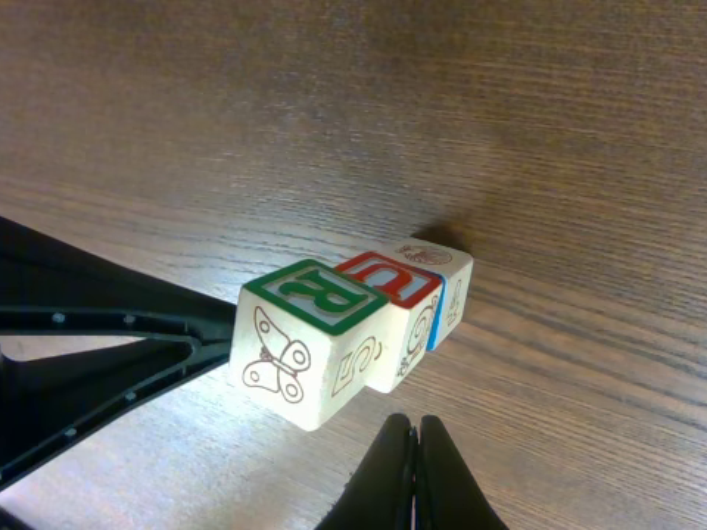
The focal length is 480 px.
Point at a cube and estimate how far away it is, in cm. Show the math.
Position in the image: (407, 284)
Endpoints: (383, 256), (414, 365)
Apparent span = √((414 - 383)² + (365 - 256)²) = 113 px
Actual span ≈ 3.7 cm
Depth = focal length × actual span / apparent span = 480 × 3.7 / 113 = 15.7 cm
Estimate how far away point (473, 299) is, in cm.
19.3
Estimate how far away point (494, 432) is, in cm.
20.4
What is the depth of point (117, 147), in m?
0.256
